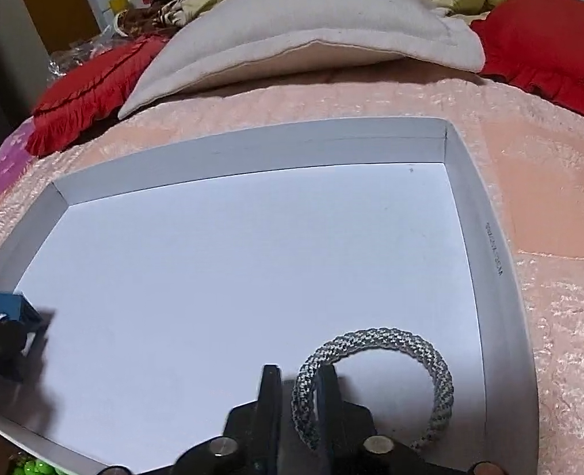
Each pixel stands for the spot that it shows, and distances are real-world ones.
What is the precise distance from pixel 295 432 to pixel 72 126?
1.640 ft

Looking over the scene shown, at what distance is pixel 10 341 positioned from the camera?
0.479ft

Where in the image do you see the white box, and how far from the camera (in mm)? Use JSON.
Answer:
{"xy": [490, 247], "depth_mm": 132}

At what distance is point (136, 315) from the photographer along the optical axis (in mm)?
176

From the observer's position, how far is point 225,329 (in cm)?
15.8

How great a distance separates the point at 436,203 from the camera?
7.38 inches

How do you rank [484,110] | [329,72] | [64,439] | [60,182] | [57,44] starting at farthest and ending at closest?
1. [57,44]
2. [329,72]
3. [60,182]
4. [484,110]
5. [64,439]

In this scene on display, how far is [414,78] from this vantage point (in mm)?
315

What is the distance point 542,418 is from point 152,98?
0.467 m

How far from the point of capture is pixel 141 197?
264mm

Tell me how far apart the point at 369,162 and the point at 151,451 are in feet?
0.667

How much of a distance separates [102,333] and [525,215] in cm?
24.4

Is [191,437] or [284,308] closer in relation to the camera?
[191,437]

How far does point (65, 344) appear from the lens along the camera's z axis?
173 millimetres

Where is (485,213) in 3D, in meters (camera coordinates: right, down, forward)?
(0.085, -0.013, 0.140)

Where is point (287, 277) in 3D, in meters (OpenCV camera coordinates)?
(-0.002, 0.019, 0.172)

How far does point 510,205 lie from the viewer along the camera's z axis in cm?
17.4

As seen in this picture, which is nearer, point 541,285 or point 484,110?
point 541,285

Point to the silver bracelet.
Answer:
[427,374]
